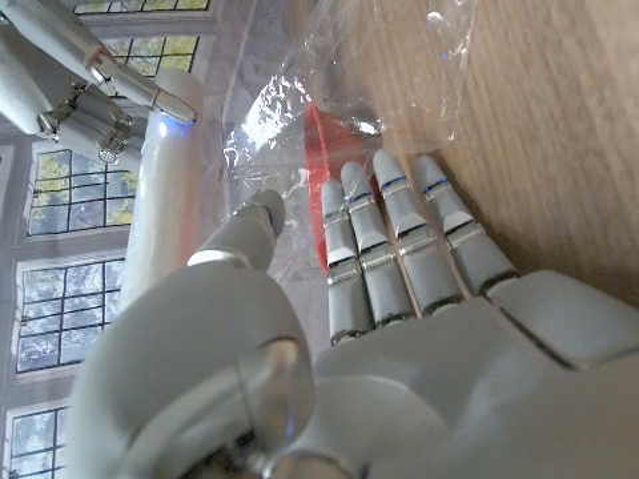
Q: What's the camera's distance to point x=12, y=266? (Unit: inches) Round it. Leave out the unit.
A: 24
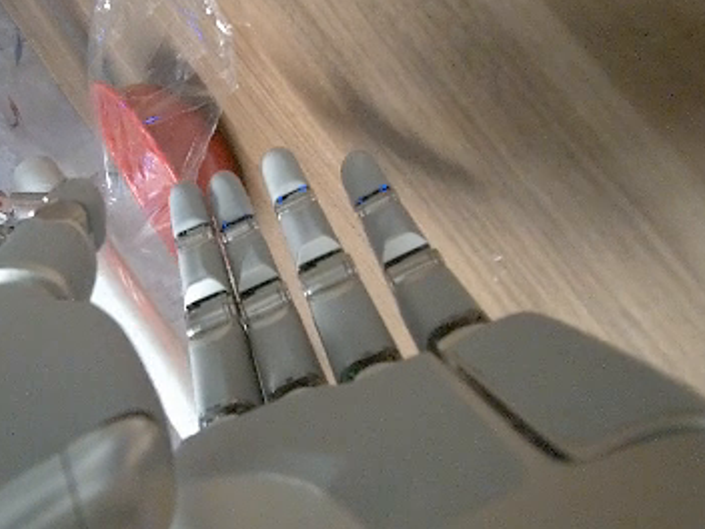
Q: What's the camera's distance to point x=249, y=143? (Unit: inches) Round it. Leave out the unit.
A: 11
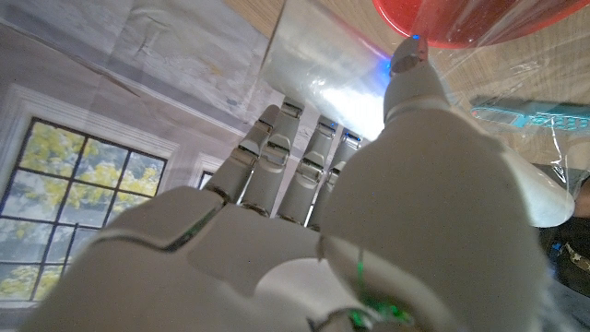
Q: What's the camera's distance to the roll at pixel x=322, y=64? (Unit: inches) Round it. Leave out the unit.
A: 4
